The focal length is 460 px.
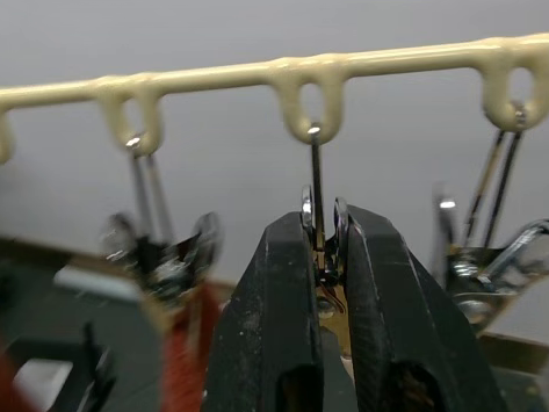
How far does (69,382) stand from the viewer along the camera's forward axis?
899mm

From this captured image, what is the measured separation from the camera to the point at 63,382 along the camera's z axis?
35.38 inches

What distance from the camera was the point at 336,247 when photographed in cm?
10.4

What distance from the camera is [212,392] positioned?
6.3 cm

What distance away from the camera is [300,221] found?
0.318 feet

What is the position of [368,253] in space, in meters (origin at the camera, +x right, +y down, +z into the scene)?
(0.016, 0.008, 0.080)

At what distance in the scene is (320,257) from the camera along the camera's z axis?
10.6cm

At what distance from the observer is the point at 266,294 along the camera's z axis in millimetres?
72

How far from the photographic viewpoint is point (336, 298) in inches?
3.99

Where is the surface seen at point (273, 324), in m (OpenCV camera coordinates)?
(0.000, 0.017, 0.067)

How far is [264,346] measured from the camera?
0.211 ft
